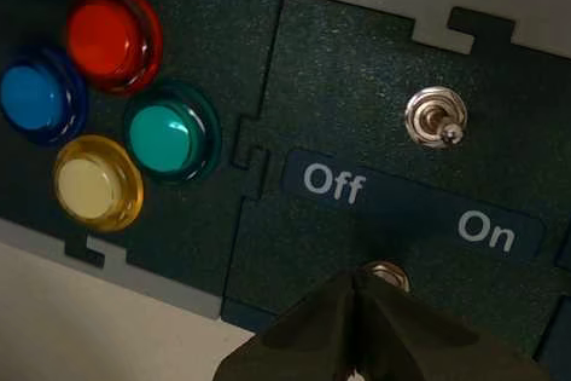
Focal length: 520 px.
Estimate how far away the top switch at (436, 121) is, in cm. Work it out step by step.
True size ≈ 1.7 cm
Edges: (436, 86), (436, 148)
Size in the image = 148 − 86 = 62 px
Depth = focal length × true size ÷ size in the image = 520 × 1.7 ÷ 62 = 14.3 cm
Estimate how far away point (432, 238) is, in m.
0.152
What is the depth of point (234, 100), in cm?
15.7
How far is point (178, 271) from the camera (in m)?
0.176
